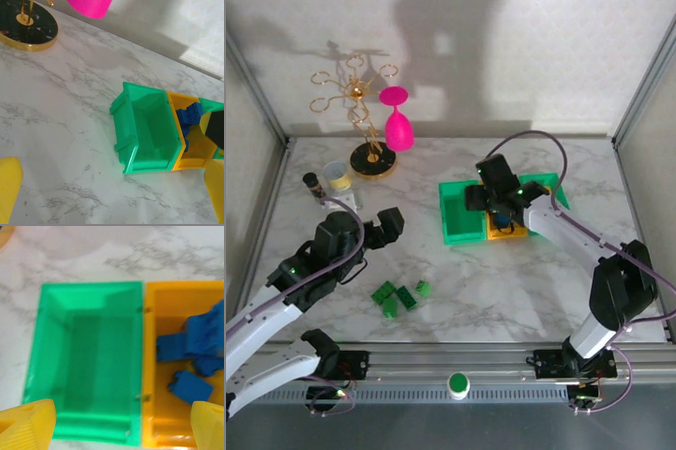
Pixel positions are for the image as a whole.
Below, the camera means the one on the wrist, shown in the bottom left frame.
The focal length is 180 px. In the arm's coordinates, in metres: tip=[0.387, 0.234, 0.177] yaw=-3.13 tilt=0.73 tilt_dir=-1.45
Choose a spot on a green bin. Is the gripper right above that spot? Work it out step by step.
Green bin: at (89, 366)
Where the gripper would land: (132, 403)
Offset right in the picture ≈ -0.065 m
Offset up in the picture ≈ 0.047 m
Picture right, in the arm's axes = (cos(yaw), sin(yaw)) = (cos(-3.13), sin(-3.13)) = (-1.000, -0.012)
Picture up, in the arm's axes = (-sin(yaw), cos(yaw)) = (0.012, -1.000)
Move = offset right × picture right + offset up × picture up = -0.065 × (-1.000, -0.012) + 0.047 × (0.012, -1.000) = (0.066, -0.046) m
Target = tip + move = (0.387, 0.234) + (0.066, -0.046) = (0.453, 0.188) m
Length of the move = √(0.066² + (-0.046)²) = 0.080 m
Lined up (within 0.02 m)? 0.080 ≥ 0.02, so no
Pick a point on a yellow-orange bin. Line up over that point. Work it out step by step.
Yellow-orange bin: at (197, 286)
Where the gripper would land: (132, 403)
Offset right in the picture ≈ 0.070 m
Offset up in the picture ≈ 0.117 m
Picture right, in the arm's axes = (cos(yaw), sin(yaw)) = (cos(-3.13), sin(-3.13)) = (-1.000, -0.012)
Picture up, in the arm's axes = (-sin(yaw), cos(yaw)) = (0.012, -1.000)
Move = offset right × picture right + offset up × picture up = 0.070 × (-1.000, -0.012) + 0.117 × (0.012, -1.000) = (-0.069, -0.118) m
Target = tip + move = (0.387, 0.234) + (-0.069, -0.118) = (0.318, 0.116) m
Length of the move = √((-0.069)² + (-0.118)²) = 0.137 m
Lined up already (within 0.02 m)? 0.137 ≥ 0.02, so no
